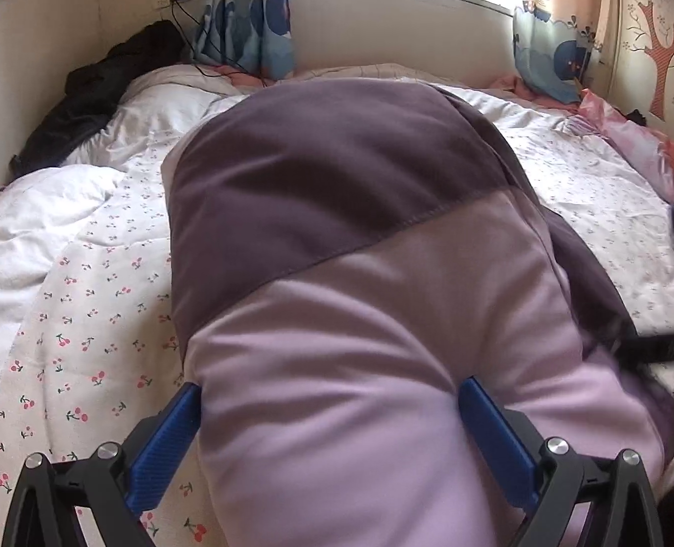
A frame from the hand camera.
Question: Relative to the camera, is point (262, 70) nearer than point (322, 397)?
Answer: No.

Question: Which sits further from the lens, point (471, 321) or point (236, 418)?
Answer: Point (471, 321).

Question: distance from camera to point (449, 195)? Report lengths in cm.
Answer: 13.5 cm.

Question: Give me the range from the camera to point (267, 212). Report lengths in cm.
Answer: 13.1 cm.

